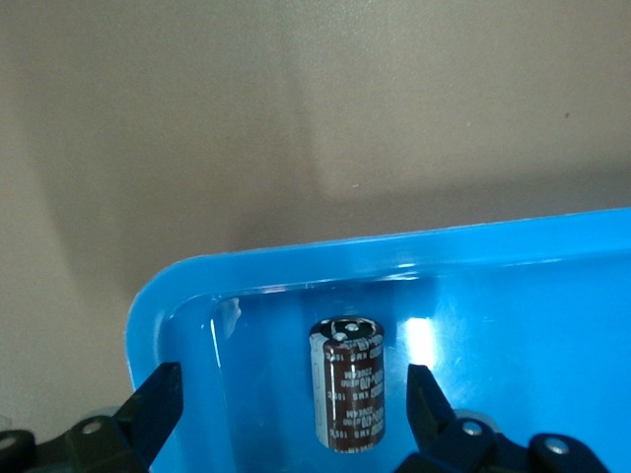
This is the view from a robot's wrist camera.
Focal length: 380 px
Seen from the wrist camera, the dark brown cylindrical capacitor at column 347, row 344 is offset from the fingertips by 0.02 m to the right.
